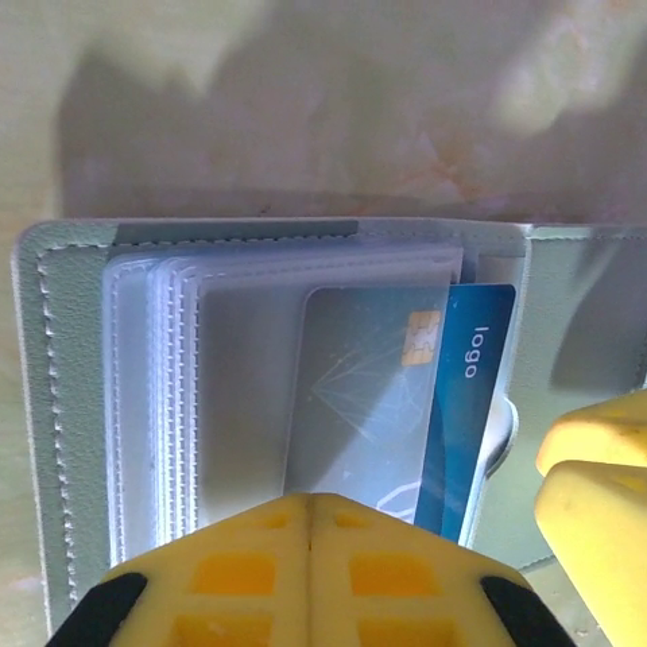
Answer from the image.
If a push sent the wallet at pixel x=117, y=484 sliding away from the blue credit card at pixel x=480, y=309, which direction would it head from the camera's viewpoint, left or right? left
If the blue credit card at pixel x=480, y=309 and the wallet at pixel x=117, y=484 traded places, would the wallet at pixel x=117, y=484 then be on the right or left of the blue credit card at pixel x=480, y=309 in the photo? right
